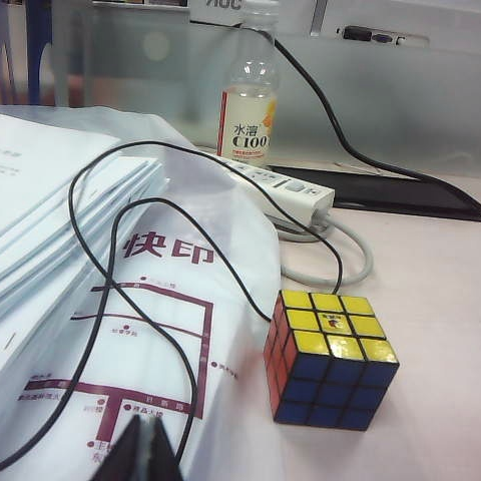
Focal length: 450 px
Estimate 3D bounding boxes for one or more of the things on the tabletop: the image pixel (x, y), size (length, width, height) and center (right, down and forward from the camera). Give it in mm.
rubik's cube: [330, 360], [57, 52, 58], [47, 74, 284] mm

